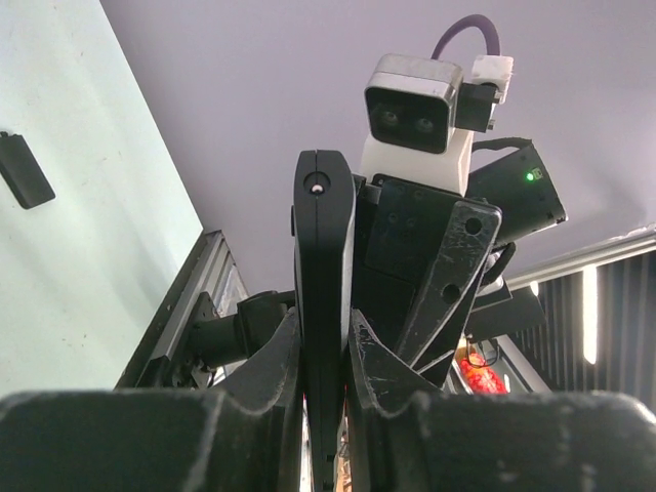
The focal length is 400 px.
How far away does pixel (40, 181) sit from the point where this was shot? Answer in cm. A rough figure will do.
approx. 34 cm
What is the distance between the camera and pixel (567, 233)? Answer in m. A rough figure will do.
approx. 0.86 m
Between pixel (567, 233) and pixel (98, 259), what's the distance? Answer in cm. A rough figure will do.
approx. 87 cm
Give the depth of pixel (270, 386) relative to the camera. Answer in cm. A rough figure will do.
approx. 8 cm
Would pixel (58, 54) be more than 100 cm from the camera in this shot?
no
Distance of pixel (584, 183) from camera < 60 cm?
no
